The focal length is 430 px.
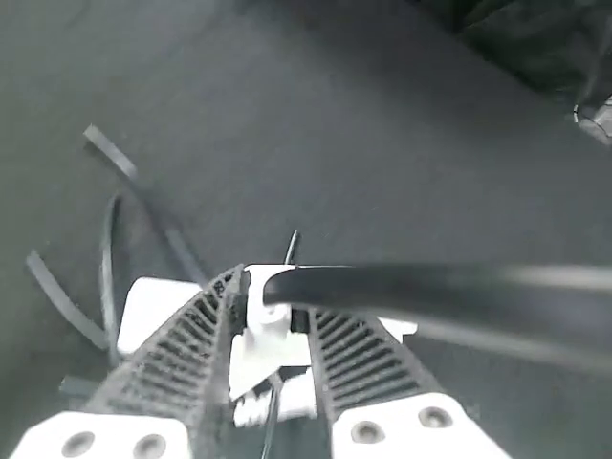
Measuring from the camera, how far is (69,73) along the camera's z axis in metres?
0.264

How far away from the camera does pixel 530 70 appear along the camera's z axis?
1.108 ft

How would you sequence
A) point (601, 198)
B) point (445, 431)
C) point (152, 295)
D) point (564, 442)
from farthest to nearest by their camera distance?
1. point (601, 198)
2. point (564, 442)
3. point (152, 295)
4. point (445, 431)

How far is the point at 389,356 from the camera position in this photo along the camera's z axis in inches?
3.62

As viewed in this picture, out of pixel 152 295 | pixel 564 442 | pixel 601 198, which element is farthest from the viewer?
pixel 601 198

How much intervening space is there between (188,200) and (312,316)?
15.4 centimetres

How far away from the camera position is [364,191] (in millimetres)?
271

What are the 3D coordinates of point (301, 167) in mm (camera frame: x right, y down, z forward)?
(1, -34, 269)

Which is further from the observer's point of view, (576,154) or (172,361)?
(576,154)

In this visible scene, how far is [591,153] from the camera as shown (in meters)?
0.327

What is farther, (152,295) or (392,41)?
(392,41)

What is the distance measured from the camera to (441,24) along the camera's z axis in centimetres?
35.9

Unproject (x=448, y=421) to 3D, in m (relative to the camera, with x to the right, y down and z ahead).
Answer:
(0.026, 0.035, 0.077)

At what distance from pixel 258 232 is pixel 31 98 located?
0.501 feet

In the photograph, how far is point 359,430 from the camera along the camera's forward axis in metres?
0.076

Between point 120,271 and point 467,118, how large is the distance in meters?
0.255

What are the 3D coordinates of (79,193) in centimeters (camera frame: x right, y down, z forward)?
(-11.7, -1.6, 23.2)

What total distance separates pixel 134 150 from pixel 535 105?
0.971 feet

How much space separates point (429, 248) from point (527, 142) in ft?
0.418

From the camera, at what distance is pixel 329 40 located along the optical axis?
12.73 inches

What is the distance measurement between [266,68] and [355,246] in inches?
5.51

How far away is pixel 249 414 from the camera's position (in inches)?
7.67
